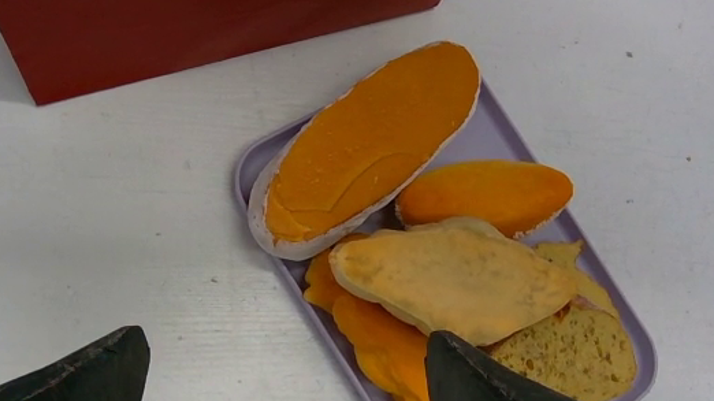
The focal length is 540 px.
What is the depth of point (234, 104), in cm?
38.0
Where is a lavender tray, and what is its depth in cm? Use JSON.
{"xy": [487, 136], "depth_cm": 42.3}
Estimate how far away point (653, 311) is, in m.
0.432
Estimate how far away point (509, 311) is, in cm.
32.2
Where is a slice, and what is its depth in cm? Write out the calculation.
Pixel: (348, 163)
Edge pixels: (325, 108), (401, 187)
Apparent size = √((401 - 325)² + (187 - 108)²) = 110 px
Physical size ≈ 7.1 cm
Depth = focal length × physical size / apparent size = 540 × 7.1 / 110 = 34.9 cm
